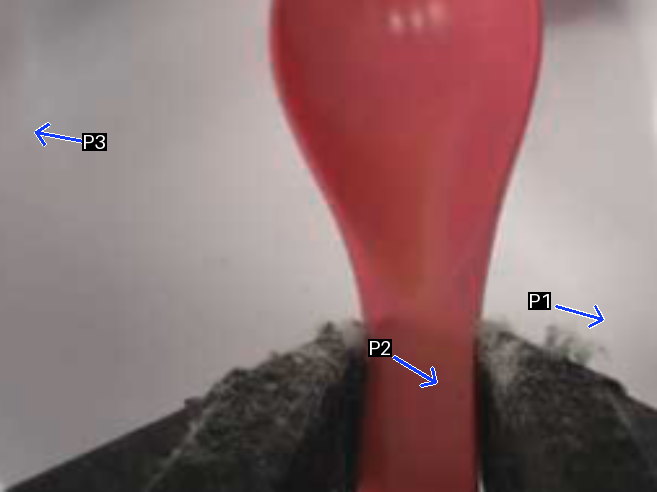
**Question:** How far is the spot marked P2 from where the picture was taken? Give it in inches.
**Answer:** Around 6.3in.

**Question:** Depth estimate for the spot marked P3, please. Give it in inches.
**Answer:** Around 7.9in.

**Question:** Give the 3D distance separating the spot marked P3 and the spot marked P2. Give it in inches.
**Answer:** Around 2.8in.

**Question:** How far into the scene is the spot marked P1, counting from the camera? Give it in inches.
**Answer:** Around 8.3in.

